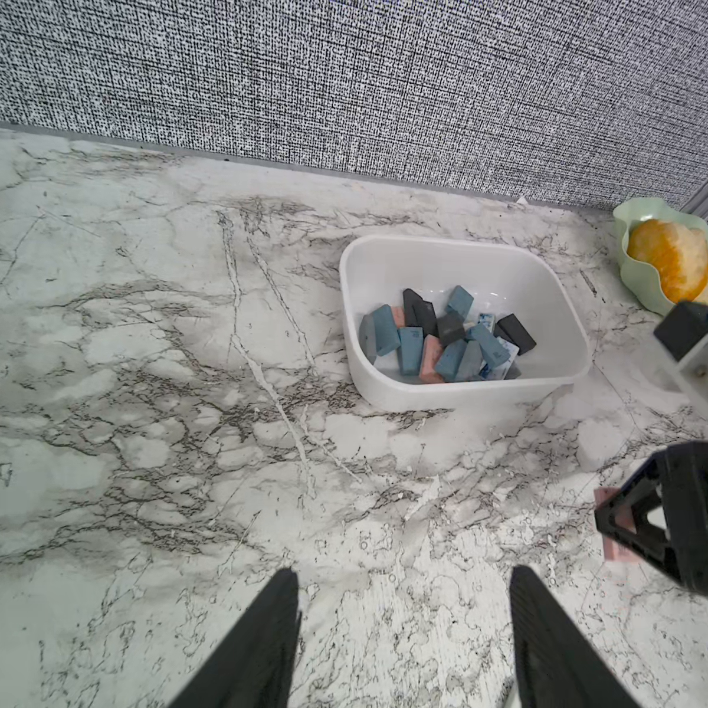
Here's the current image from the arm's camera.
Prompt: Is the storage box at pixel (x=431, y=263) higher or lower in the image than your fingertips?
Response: higher

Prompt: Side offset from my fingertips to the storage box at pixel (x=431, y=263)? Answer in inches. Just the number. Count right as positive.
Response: 1.4

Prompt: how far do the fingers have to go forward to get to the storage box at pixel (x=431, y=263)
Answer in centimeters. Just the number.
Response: 35.6

